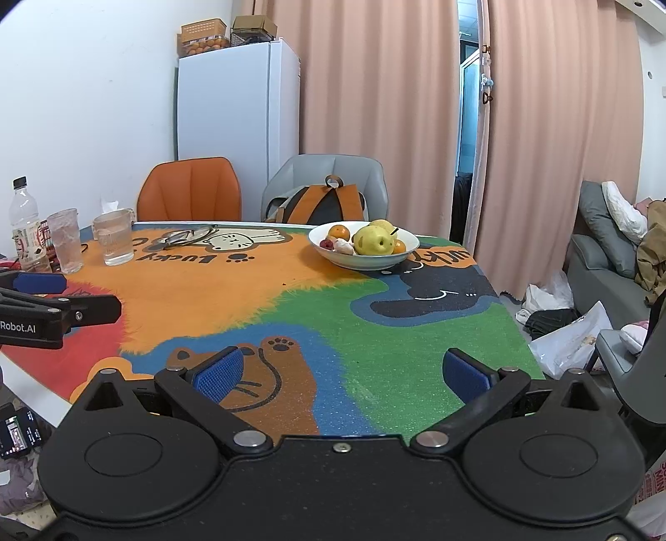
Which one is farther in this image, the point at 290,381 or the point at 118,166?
the point at 118,166

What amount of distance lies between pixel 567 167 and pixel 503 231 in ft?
2.13

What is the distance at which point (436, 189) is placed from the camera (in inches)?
66.82

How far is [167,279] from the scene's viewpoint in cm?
46.8

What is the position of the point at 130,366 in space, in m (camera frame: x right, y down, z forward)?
(-0.233, 0.101, 0.272)

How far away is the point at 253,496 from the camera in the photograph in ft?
0.13

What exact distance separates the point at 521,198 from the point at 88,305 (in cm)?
200.4

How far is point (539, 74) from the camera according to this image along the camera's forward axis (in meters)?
1.28

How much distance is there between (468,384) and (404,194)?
173.9 centimetres

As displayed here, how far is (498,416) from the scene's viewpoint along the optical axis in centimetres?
6.2

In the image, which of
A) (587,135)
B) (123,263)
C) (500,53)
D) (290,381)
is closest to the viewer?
(290,381)

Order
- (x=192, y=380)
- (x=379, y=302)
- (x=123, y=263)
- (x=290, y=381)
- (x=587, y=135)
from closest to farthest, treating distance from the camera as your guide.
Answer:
(x=192, y=380)
(x=290, y=381)
(x=379, y=302)
(x=123, y=263)
(x=587, y=135)

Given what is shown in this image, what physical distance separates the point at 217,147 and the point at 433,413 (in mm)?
1402

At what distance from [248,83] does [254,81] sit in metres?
0.03

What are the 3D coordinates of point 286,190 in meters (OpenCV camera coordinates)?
(-0.206, -0.313, 1.111)

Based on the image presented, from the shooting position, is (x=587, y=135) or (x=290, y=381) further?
(x=587, y=135)

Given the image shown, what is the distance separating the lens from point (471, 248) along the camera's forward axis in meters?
1.79

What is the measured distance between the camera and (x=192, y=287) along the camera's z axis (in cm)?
44.6

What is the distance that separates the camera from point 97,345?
0.962ft

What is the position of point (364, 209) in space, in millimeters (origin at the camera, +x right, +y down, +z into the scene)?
(76, -216, 1011)

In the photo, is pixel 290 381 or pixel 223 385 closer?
pixel 223 385

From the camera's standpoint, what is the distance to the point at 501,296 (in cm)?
197.6

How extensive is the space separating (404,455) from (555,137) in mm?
2097
